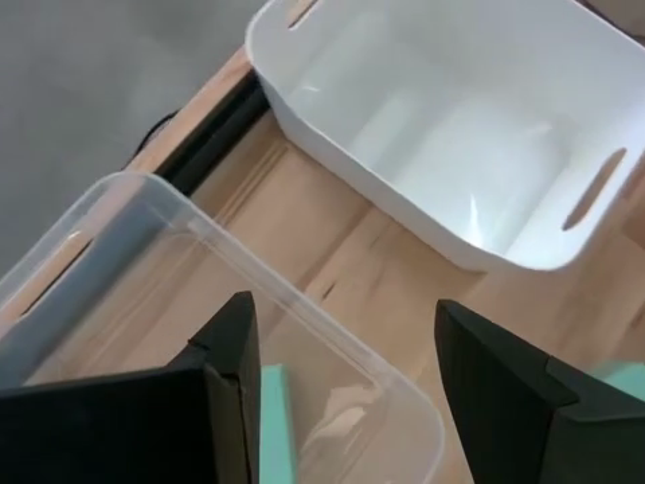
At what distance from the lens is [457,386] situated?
0.282 ft

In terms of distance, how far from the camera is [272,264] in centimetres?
27.8

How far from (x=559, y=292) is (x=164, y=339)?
25.2cm

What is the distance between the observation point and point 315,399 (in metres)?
0.262

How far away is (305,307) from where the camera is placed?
0.273 meters

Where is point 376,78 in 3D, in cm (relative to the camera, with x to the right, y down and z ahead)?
(3.8, -11.3, 30.0)

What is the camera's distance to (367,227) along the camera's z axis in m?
0.283

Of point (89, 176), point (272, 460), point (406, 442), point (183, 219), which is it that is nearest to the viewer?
point (272, 460)

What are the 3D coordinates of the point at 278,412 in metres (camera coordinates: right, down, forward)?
(-0.023, 0.090, 0.230)

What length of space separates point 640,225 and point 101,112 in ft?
4.252

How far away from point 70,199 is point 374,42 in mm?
1118

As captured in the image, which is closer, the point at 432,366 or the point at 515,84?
the point at 432,366

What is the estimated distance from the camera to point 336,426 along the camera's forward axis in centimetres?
25.9

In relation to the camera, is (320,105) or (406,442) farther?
(320,105)

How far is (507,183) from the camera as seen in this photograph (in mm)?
287

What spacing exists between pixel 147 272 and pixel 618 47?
30.1cm

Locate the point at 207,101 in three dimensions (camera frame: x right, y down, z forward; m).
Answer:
(-0.077, -0.094, 0.297)

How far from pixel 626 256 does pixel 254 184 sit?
254 millimetres

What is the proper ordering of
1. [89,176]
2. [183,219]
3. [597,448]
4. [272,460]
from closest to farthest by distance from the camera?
[597,448]
[272,460]
[183,219]
[89,176]

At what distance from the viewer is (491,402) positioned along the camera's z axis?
72 mm

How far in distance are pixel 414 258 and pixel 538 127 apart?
13.0 centimetres

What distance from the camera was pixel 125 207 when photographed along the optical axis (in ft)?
0.799

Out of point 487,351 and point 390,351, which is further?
point 390,351
